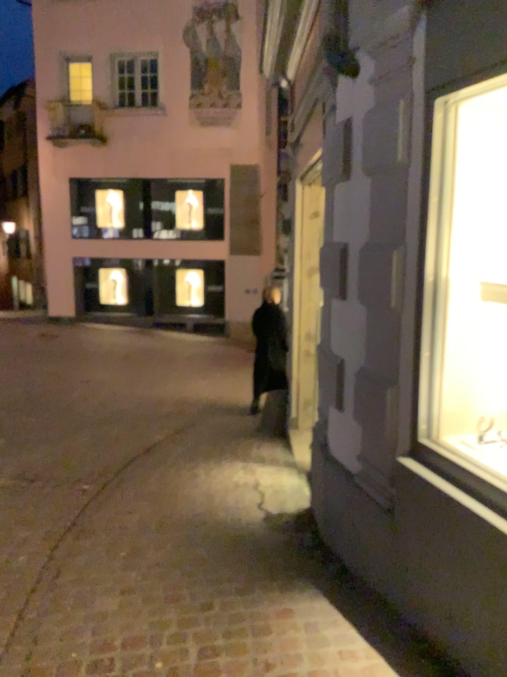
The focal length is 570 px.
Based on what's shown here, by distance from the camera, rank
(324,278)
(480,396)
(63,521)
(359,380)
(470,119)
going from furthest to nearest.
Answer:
(63,521)
(324,278)
(359,380)
(480,396)
(470,119)

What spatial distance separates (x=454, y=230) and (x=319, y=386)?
3.48 ft

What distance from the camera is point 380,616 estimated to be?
7.34 feet

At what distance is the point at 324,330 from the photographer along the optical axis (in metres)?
2.83

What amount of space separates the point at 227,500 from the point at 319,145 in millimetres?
2381

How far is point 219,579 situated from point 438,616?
1.01 meters

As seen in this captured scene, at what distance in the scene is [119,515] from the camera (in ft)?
11.1

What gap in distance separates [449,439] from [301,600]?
0.92 metres

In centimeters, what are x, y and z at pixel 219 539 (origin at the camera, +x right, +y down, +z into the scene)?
(-18, 112, 304)

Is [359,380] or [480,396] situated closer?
[480,396]

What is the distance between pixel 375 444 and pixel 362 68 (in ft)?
5.24

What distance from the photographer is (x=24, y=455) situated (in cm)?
455

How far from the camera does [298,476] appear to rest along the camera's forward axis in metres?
4.30

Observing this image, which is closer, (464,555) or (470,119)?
(464,555)

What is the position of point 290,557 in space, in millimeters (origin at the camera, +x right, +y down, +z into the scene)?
(188, 1119, 2799)

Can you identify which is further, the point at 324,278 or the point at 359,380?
the point at 324,278

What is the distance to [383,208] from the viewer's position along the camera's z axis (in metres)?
2.27

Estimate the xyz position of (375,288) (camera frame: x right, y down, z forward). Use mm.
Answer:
(513, -179, 2371)

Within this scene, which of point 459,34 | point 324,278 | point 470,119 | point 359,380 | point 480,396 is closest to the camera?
point 459,34

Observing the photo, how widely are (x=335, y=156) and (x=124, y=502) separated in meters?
2.46

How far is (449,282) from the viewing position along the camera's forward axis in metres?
2.20

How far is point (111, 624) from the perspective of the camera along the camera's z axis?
7.37 feet

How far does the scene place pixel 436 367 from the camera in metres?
2.18
